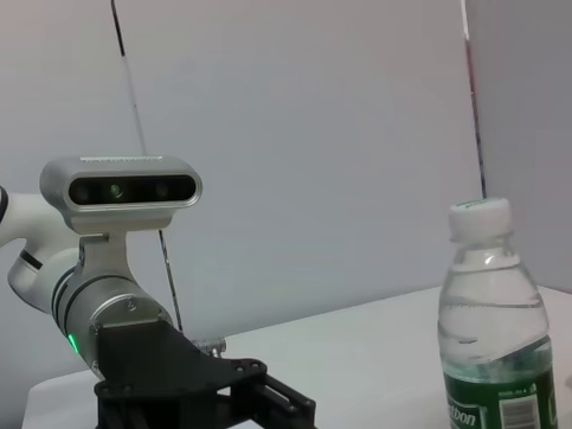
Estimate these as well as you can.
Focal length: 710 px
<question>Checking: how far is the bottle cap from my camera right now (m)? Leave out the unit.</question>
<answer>0.389</answer>
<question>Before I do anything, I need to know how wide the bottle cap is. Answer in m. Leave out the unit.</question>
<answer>0.021</answer>
